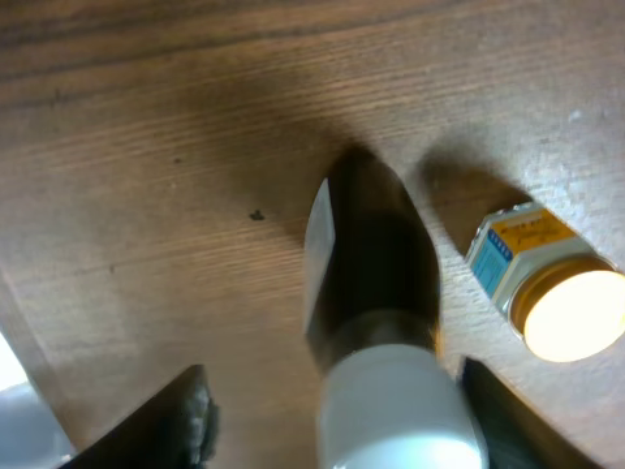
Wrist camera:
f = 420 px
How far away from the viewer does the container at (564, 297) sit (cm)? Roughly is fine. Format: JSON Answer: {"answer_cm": 14}
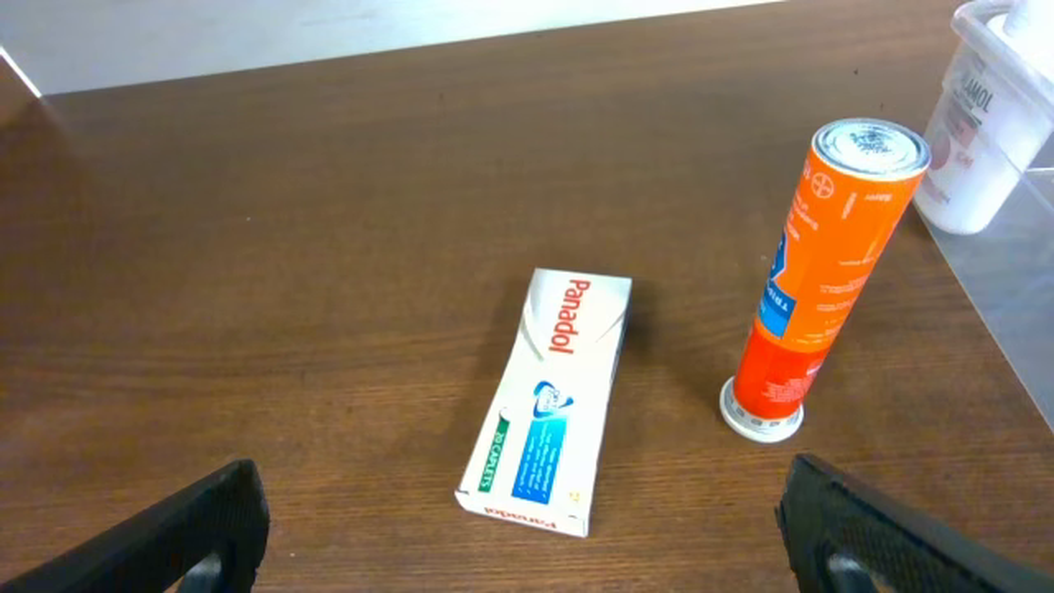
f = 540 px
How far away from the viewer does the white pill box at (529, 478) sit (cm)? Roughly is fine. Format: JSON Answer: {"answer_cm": 20}
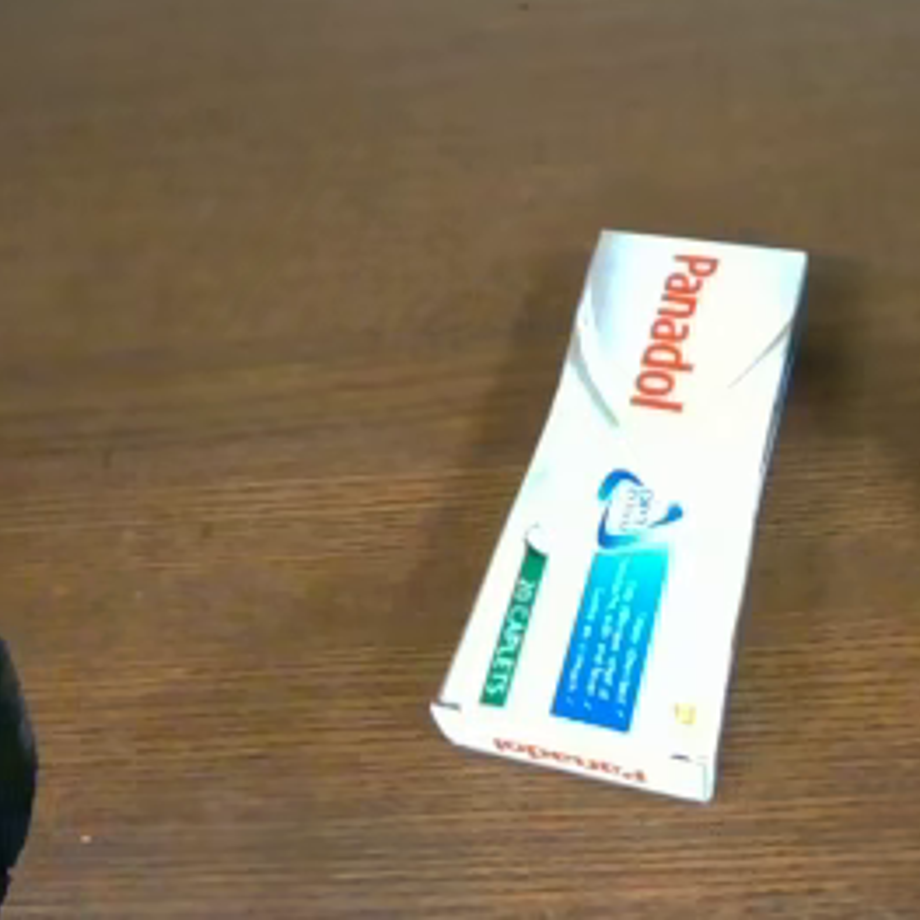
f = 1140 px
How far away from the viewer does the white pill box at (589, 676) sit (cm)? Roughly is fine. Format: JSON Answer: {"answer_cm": 20}
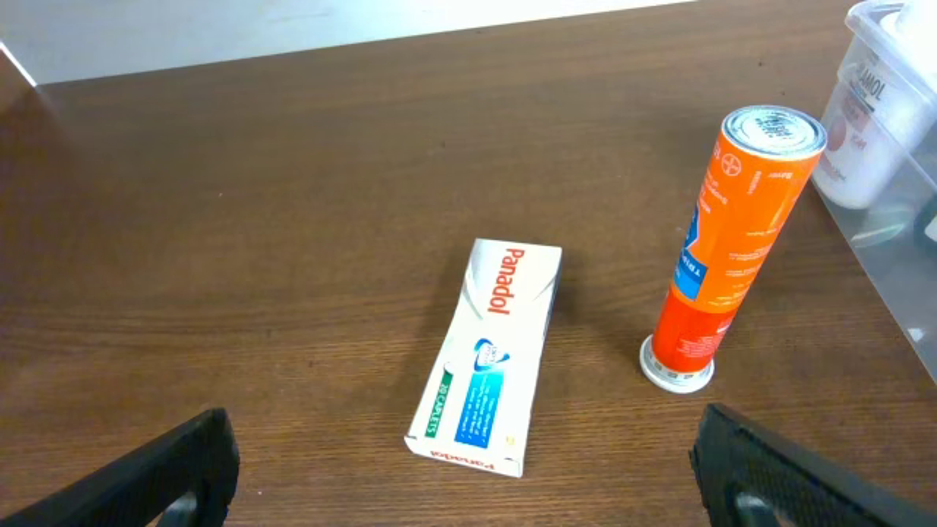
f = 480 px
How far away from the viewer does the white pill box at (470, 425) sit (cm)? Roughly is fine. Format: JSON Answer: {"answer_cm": 20}
